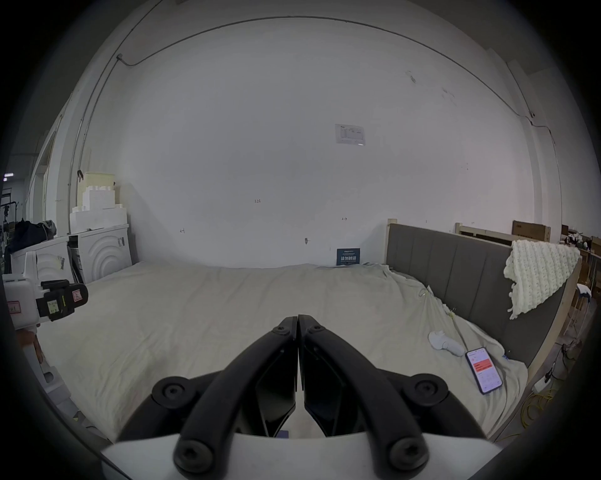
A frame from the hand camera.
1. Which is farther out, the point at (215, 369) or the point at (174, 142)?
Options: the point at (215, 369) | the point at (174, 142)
the point at (174, 142)
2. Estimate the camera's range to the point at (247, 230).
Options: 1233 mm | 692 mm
1233 mm
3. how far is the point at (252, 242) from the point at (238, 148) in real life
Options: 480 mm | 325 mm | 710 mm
710 mm
